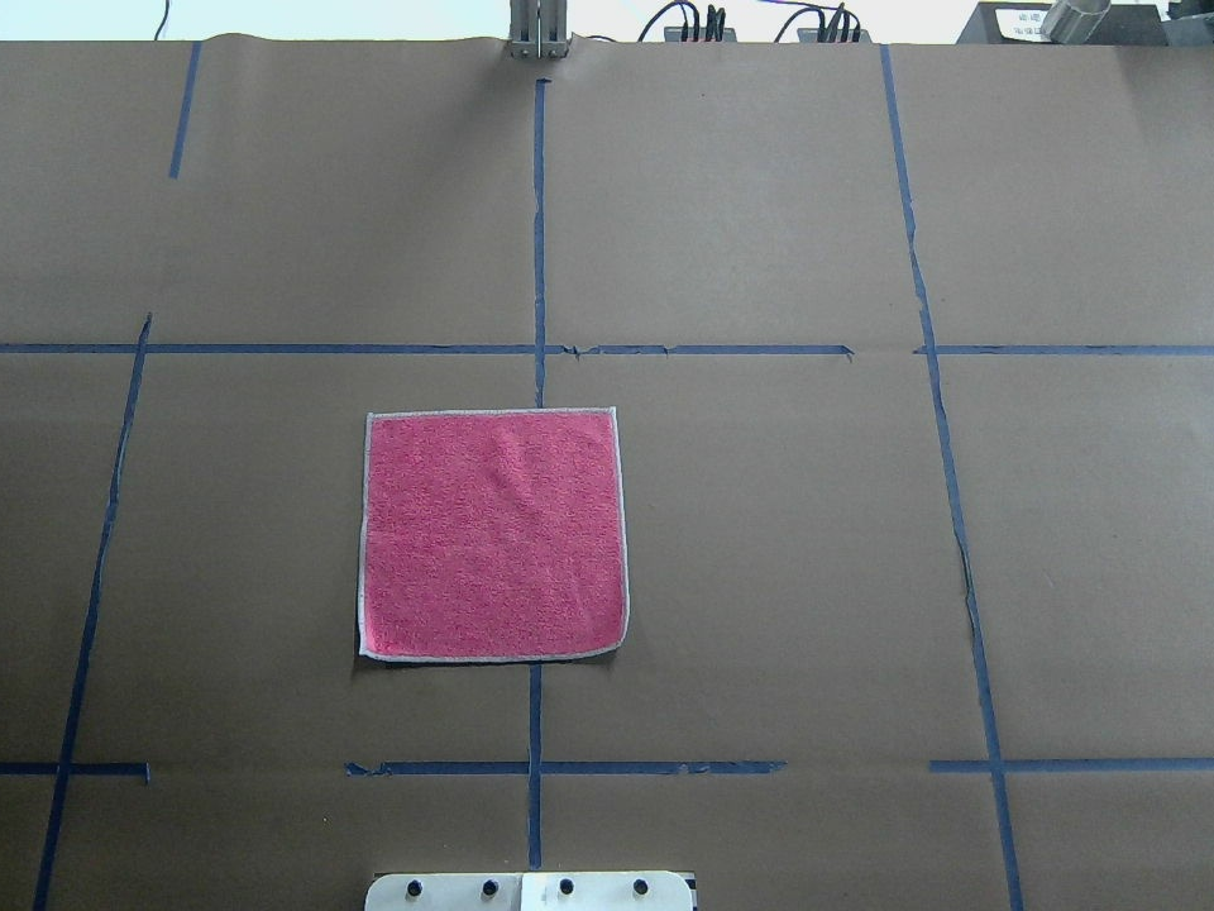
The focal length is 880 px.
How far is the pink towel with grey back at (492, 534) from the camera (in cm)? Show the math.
Edges: (360, 537), (624, 530)
True size ≈ 24.7 cm
Size in pixels = sqrt((624 - 360)^2 + (537 - 530)^2) = 264 px
Distance = focal length * true size / size in pixels = 880 * 24.7 / 264 = 82.3 cm
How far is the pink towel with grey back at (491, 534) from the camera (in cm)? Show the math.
Edges: (488, 410), (494, 659)
True size ≈ 23.9 cm
Size in pixels = sqrt((494 - 488)^2 + (659 - 410)^2) = 249 px
Distance = focal length * true size / size in pixels = 880 * 23.9 / 249 = 84.5 cm
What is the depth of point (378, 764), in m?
0.756
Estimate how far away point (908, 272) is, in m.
0.934
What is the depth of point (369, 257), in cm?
93.6
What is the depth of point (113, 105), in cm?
99.6
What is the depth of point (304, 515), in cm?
83.0
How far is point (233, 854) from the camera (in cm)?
73.2
